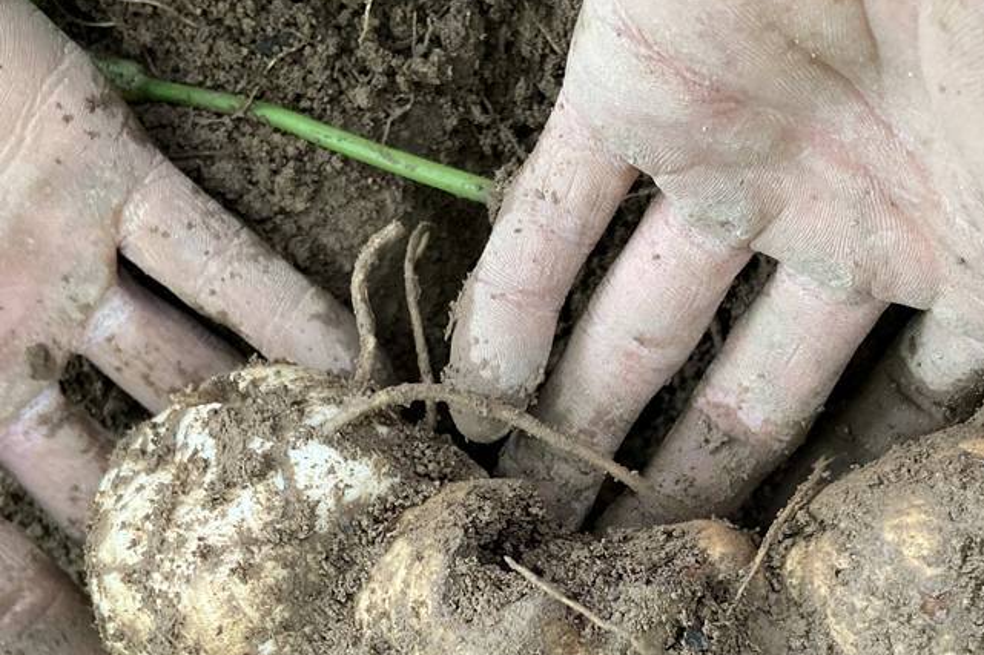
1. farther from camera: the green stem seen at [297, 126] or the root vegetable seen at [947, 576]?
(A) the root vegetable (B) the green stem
B
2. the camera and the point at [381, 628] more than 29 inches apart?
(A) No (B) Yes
A
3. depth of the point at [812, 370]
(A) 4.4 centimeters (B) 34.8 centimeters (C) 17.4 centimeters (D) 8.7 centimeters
B
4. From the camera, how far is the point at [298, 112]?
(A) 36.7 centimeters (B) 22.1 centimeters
A
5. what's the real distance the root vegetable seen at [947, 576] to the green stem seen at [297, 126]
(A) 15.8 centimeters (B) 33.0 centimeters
A
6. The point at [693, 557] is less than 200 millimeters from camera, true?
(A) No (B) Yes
A
